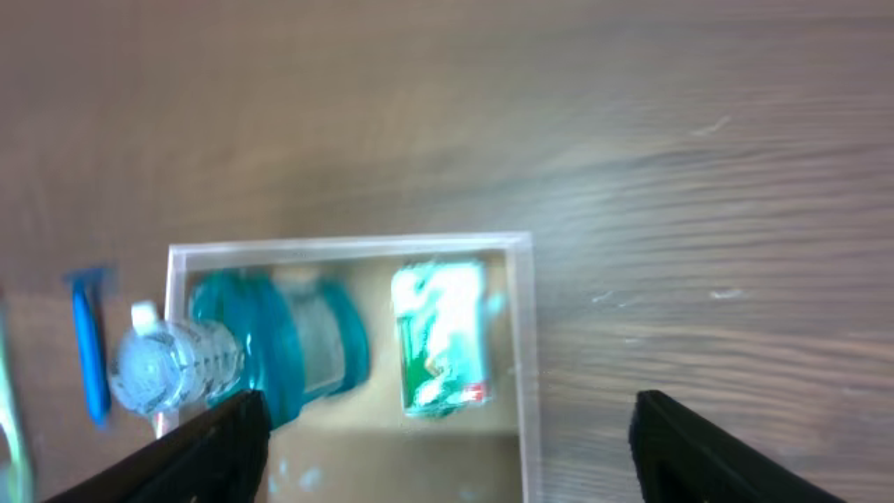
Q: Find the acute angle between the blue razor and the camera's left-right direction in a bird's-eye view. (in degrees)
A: 68 deg
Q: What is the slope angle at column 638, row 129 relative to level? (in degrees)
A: 0 deg
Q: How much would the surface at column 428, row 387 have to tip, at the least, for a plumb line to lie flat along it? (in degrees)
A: 86 deg
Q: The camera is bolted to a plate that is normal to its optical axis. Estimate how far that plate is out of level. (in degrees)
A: 11 deg
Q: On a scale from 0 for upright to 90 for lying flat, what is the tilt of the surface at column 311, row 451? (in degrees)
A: 90 deg
